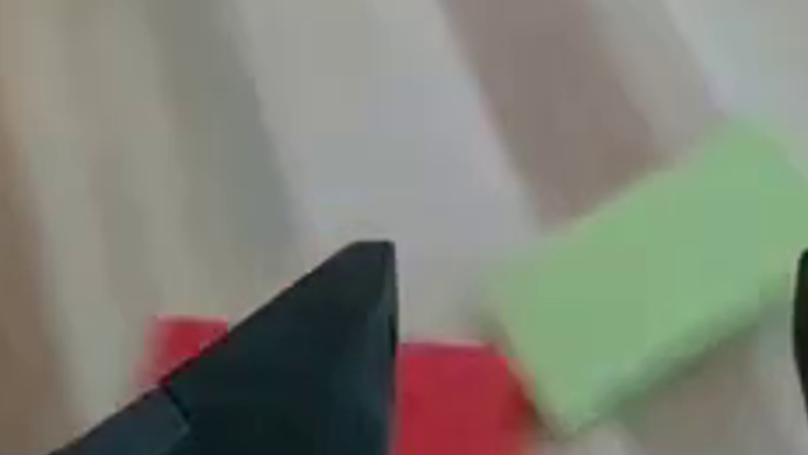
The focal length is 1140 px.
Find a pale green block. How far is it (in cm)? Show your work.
Position in the image: (669, 267)
Endpoints: (616, 201), (709, 348)
Span in the image = sqrt((709 - 616)**2 + (348 - 201)**2) = 174 px
Physical span ~ 3.1 cm
Depth = focal length * physical span / span in the image = 1140 * 3.1 / 174 = 20.3 cm
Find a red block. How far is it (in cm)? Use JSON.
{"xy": [459, 400], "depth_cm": 18.1}
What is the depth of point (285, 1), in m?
0.264
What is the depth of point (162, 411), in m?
0.071
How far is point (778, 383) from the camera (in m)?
0.199
